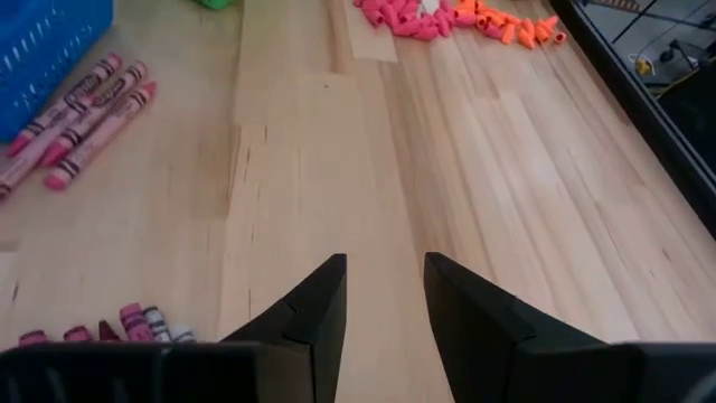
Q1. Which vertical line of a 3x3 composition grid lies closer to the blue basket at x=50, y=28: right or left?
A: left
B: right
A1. A

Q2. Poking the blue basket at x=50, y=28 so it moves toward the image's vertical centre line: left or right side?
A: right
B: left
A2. B

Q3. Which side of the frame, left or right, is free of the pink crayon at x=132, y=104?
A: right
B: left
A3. A

